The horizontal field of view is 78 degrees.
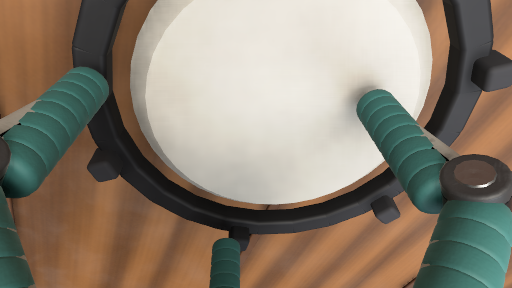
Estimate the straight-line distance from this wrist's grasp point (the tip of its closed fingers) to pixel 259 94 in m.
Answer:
0.03

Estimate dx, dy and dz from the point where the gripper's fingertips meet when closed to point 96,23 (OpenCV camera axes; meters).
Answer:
(-0.041, -0.043, -0.030)

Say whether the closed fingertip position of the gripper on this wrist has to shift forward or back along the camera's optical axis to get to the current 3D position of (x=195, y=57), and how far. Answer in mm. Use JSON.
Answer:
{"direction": "back", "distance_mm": 20}

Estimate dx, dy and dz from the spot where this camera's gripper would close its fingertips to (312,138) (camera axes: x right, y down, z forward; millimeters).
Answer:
(33, -8, 4)

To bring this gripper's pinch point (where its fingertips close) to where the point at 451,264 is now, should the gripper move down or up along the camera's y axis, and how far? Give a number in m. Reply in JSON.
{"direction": "down", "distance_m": 0.018}

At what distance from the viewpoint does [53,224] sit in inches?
9.46

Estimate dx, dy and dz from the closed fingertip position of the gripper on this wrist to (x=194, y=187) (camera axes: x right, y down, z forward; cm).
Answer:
(-3.4, 2.5, 9.3)

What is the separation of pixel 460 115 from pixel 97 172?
0.487 ft

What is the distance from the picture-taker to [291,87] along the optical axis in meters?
0.12

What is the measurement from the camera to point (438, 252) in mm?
64

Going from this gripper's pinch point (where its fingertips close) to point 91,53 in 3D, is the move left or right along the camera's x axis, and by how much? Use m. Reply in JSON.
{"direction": "left", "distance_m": 0.045}

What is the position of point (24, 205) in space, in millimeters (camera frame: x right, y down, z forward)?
(-166, 44, 226)

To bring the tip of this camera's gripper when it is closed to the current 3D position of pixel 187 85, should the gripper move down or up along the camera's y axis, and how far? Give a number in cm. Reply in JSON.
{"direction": "up", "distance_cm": 2.7}

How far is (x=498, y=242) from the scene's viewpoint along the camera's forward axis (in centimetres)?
6.2

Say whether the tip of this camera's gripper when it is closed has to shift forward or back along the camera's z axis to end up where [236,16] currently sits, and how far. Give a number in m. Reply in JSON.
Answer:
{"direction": "back", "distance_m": 0.028}

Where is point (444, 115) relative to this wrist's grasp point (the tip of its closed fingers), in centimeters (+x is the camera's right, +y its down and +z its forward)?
(8.7, -1.7, 0.0)

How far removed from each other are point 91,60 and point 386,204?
140mm

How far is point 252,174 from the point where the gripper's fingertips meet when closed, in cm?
1.9

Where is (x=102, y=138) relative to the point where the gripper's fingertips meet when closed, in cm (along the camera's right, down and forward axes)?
(-5.2, -0.8, -0.2)

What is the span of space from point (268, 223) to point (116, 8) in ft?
0.39
